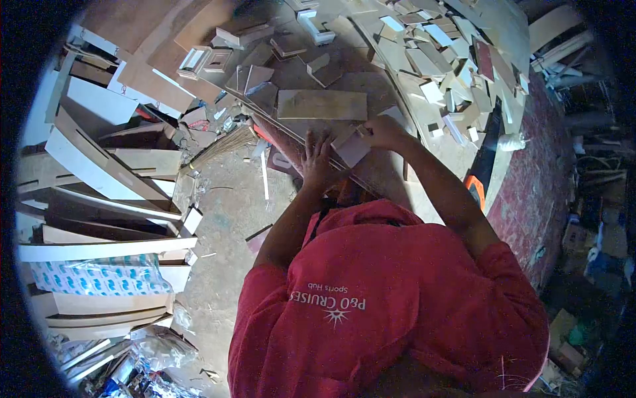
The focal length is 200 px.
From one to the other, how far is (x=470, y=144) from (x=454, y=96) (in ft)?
0.544

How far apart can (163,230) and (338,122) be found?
4.638 ft

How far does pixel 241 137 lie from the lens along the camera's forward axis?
1.175 metres

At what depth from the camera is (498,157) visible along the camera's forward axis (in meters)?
0.549

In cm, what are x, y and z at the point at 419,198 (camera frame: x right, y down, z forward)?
(26.1, -2.2, 54.9)

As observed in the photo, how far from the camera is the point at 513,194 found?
4.117 feet

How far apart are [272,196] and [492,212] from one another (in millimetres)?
1723

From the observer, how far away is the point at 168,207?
111.6cm

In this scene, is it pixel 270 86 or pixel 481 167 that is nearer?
pixel 270 86

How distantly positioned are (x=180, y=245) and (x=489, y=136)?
1.892 metres

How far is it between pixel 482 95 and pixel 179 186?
178.4 cm

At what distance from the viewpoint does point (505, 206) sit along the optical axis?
1286mm

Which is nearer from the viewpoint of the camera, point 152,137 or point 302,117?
point 302,117

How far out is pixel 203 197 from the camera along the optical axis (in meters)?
1.211

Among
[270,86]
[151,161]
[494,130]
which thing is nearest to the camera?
[270,86]

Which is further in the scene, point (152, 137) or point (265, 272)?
point (152, 137)

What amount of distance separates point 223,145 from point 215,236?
613 millimetres

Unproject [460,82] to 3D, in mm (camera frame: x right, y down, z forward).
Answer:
(440, -412, 485)

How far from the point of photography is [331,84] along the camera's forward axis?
48.1 centimetres

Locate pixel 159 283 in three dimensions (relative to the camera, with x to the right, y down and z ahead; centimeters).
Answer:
(-122.2, 55.5, 100.5)

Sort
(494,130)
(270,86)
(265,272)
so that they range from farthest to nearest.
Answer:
(494,130) → (270,86) → (265,272)

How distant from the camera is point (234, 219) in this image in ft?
4.061

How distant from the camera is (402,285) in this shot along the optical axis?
202mm
